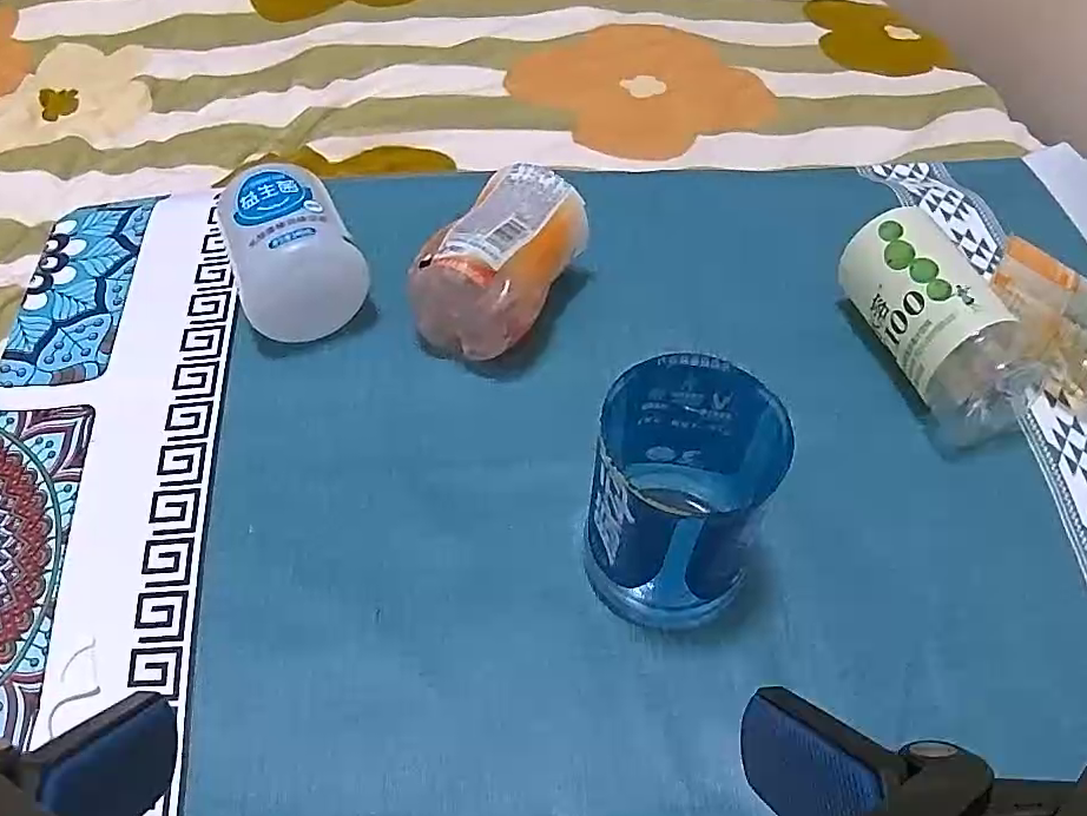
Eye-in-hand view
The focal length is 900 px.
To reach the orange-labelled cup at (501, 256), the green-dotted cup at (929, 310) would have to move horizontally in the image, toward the left.
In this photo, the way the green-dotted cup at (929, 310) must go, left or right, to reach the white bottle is left.
